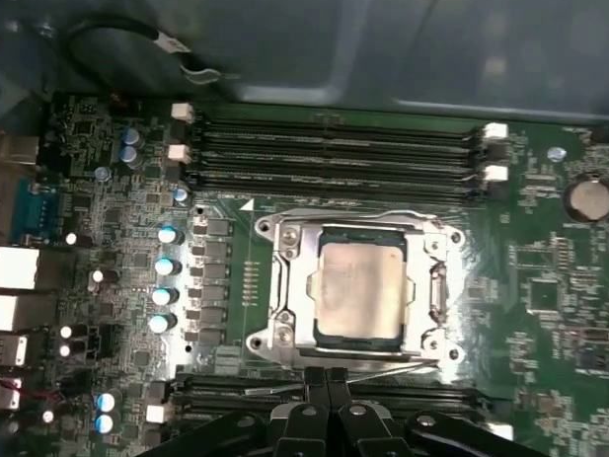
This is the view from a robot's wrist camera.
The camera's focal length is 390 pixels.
Let me know the depth of the thin metal locking lever located at <391, 372>.
Answer: Depth: 18.2 cm.
Let me know the depth of the cpu cover located at <285, 279>.
Answer: Depth: 18.4 cm.
Let me know the depth of point <164, 111>.
Answer: Depth: 19.8 cm.
Let me know the depth of point <146, 111>.
Answer: Depth: 19.7 cm.
Let me know the depth of point <186, 67>.
Answer: Depth: 17.4 cm.
Let me know the depth of point <13, 133>.
Answer: Depth: 16.8 cm.
What is the depth value of point <399, 333>?
Answer: 18.0 cm from the camera.
Please compute the straight-line distance between the thin metal locking lever located at <391, 372> and the cpu cover located at <285, 279>.
Answer: I'd say 6.6 cm.
